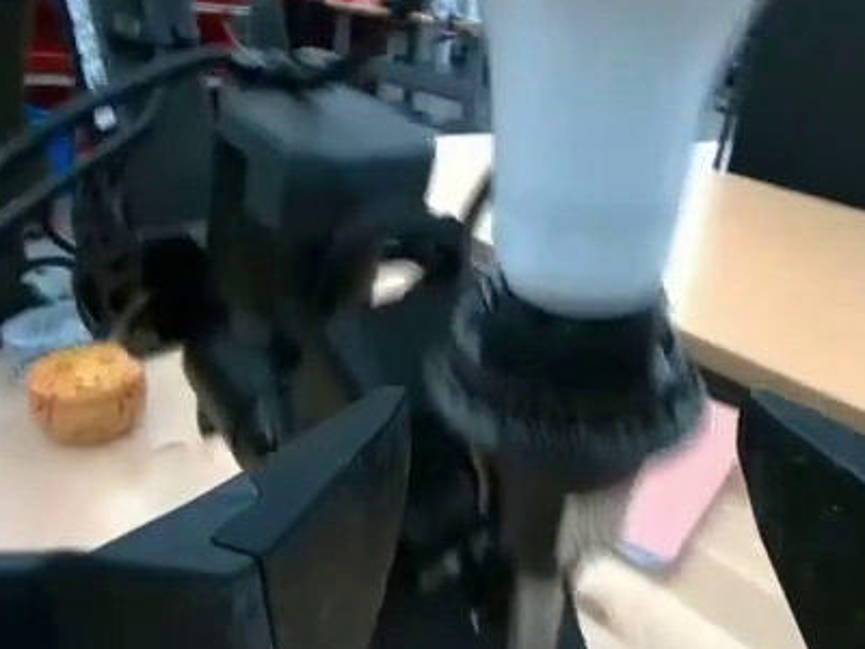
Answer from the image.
Across and up/down, how far is the pink notebook from where the TCP is pointing? -> right by 90 millimetres, then down by 207 millimetres
Along the gripper's pointing direction, how far is the fingertip plane from the pink notebook? -> 260 millimetres
